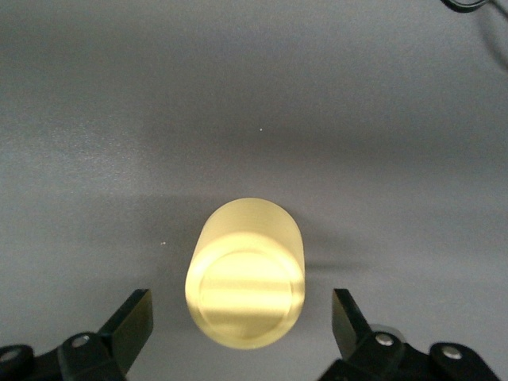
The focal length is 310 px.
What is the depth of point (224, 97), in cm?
21.8
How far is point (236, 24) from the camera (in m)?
0.215
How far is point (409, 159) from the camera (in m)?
0.220
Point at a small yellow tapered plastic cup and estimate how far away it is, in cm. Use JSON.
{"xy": [246, 275], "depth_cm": 13.5}
